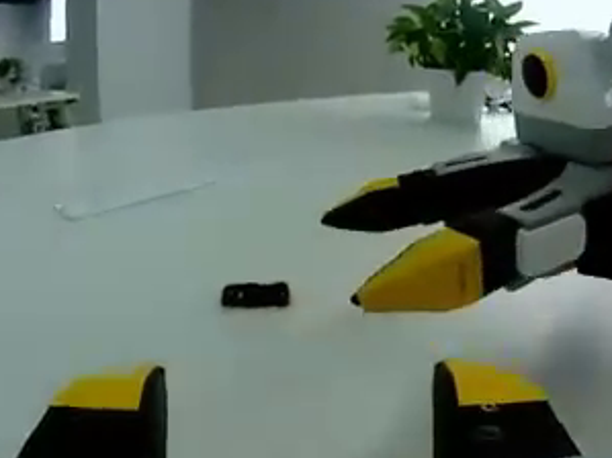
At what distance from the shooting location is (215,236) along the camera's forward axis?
35.6 cm

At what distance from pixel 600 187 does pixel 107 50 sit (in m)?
3.098

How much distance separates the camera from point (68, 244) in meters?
0.324

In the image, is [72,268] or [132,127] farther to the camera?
[132,127]

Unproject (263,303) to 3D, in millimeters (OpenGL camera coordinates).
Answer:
(-26, -46, -262)

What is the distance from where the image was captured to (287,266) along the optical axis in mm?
310

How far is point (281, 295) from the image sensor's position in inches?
10.61

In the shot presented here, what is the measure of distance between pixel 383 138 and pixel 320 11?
8.020 feet

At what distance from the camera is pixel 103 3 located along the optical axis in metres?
2.430

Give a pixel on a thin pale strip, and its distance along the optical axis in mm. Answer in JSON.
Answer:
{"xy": [134, 197], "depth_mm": 439}

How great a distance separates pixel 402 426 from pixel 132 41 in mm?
3169

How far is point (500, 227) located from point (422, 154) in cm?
52.2

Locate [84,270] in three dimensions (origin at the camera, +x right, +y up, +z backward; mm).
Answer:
(-160, -35, -288)

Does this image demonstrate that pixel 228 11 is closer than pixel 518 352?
No

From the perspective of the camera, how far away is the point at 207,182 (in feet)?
1.623

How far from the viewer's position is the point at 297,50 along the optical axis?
3.017 meters

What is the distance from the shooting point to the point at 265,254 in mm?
328

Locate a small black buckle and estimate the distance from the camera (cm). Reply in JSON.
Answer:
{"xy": [254, 295], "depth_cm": 26.9}

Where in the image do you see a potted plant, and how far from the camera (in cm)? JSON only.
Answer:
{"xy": [457, 37], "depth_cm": 89.6}

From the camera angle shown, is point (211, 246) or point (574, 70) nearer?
point (574, 70)
